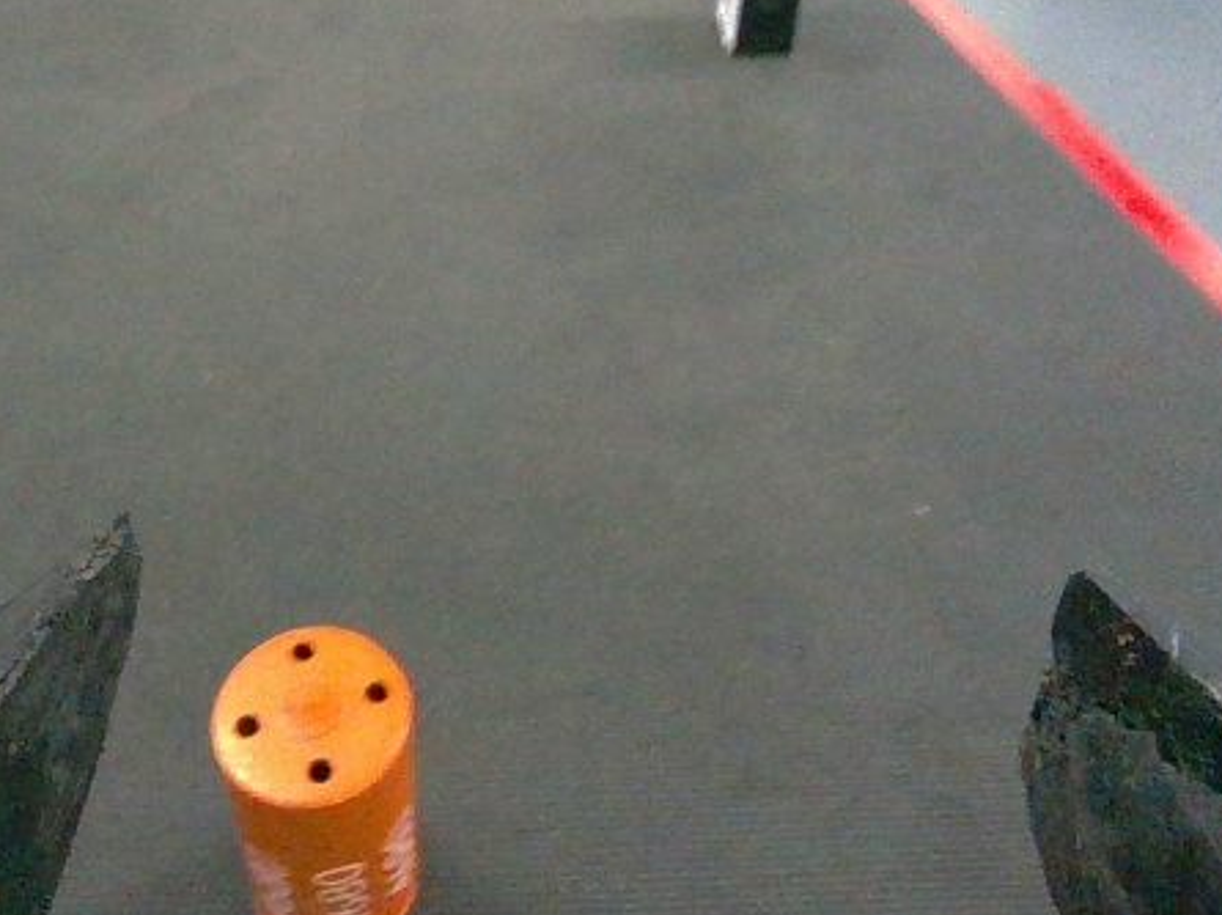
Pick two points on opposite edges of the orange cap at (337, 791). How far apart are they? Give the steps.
Real size ≈ 4.2 cm
Opposite edges: (232, 794), (414, 790)
Apparent size = √((414 - 232)² + (794 - 790)²) = 182 px
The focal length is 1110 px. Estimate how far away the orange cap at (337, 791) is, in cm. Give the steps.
Depth = focal length × real size / apparent size = 1110 × 4.2 / 182 = 25.6 cm
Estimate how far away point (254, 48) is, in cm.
76.2
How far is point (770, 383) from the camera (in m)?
0.467
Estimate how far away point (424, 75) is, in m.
0.724
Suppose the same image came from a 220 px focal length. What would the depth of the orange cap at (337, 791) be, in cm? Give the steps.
Depth = focal length × real size / apparent size = 220 × 4.2 / 182 = 5.1 cm
